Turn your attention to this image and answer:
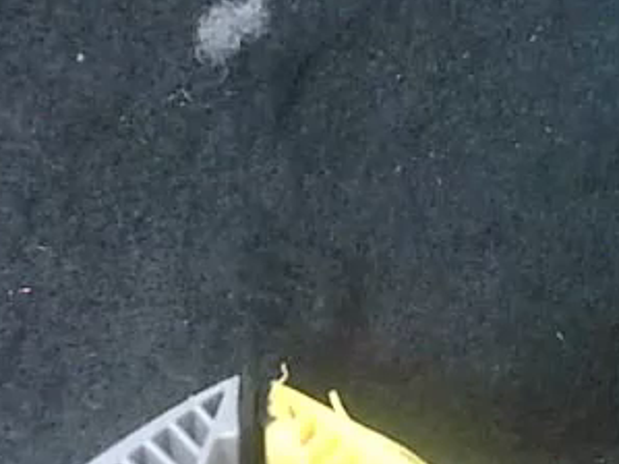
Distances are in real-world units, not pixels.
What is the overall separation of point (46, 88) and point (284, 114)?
0.036m

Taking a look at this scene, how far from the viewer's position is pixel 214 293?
0.464ft

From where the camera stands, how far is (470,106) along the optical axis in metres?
0.142

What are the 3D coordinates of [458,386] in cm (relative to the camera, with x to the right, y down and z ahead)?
(2.2, 2.3, 13.8)

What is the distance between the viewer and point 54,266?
0.469 feet

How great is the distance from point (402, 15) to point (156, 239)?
5.1 centimetres

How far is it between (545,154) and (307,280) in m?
0.041

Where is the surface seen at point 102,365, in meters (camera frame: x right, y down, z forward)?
(-0.031, 0.020, 0.141)

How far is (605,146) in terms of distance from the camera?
140 mm

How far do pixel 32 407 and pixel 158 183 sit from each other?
38 millimetres

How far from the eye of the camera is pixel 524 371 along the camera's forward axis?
13.8 cm

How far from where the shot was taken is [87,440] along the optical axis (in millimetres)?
140

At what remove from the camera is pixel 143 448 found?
110 mm

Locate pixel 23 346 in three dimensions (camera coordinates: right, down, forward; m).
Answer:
(-0.043, 0.017, 0.142)

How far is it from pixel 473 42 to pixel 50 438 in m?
0.087

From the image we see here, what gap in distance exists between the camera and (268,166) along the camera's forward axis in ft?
0.468

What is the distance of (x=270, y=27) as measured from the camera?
5.69 inches

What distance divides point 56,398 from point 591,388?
0.079 m
